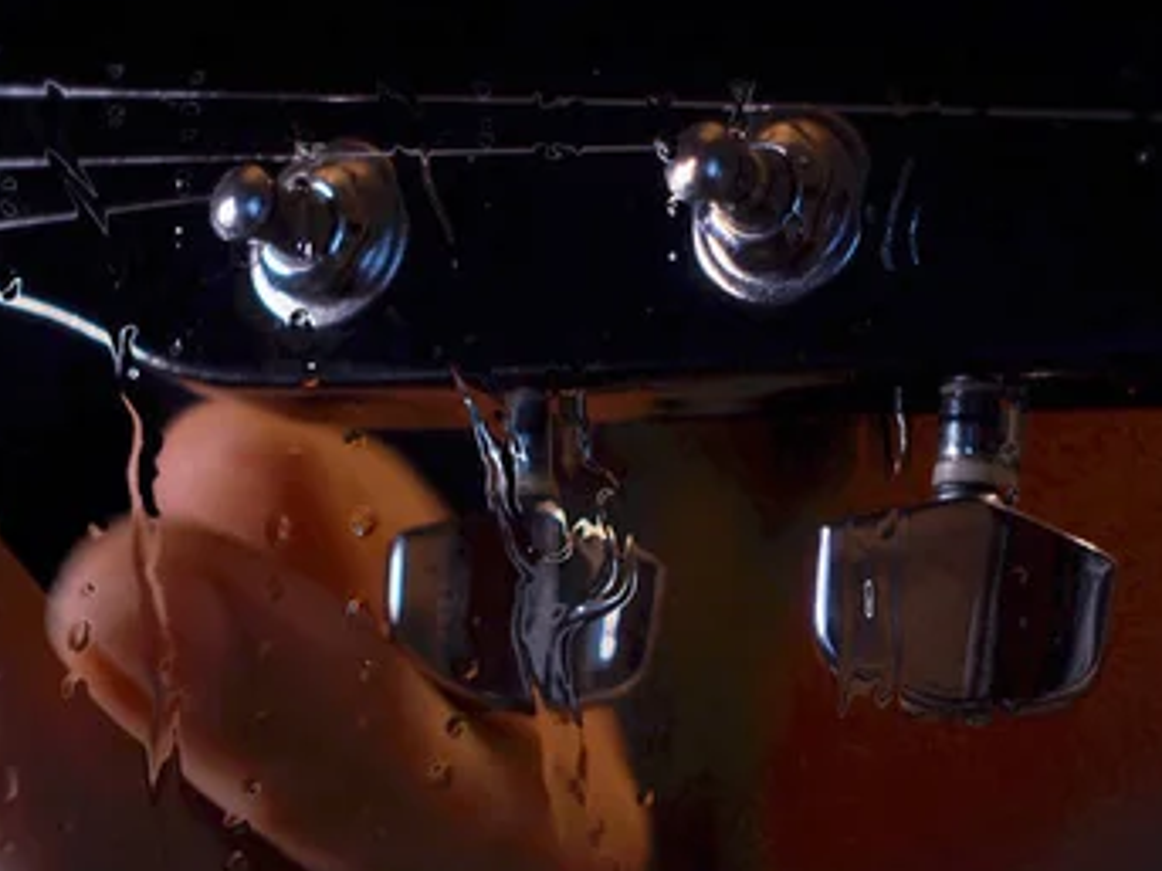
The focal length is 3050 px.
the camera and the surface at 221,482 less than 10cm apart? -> No.
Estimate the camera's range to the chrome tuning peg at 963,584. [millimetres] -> It's 234mm away.
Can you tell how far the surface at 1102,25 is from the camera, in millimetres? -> It's roughly 237mm from the lens.
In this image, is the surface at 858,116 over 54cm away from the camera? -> No.
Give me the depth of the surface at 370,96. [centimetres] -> About 27.4cm.
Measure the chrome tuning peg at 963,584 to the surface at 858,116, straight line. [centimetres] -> About 3.9cm.
